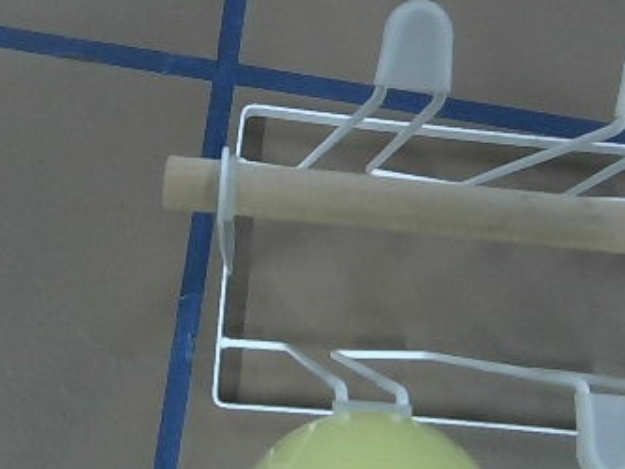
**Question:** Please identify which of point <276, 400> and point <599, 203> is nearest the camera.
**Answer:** point <599, 203>

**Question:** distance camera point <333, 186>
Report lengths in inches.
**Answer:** 8.4 inches

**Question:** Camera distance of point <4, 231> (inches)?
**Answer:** 15.0 inches

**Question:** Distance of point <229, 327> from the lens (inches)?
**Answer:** 15.0 inches

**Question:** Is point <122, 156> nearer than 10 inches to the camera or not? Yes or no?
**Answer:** no

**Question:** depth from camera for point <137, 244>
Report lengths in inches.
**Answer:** 15.1 inches

